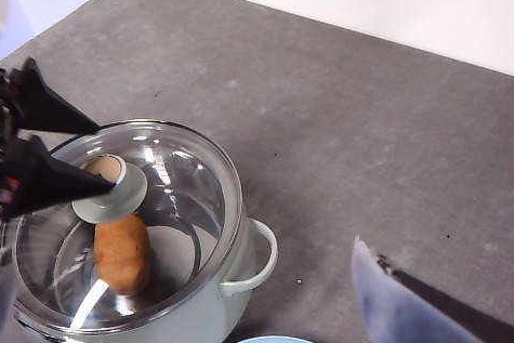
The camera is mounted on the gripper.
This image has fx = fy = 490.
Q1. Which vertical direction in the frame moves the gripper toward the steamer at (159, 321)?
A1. down

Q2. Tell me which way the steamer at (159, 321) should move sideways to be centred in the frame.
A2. right

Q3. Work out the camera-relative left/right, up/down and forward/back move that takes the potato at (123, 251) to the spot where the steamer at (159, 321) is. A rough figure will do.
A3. 2 inches right, 2 inches down and 3 inches back

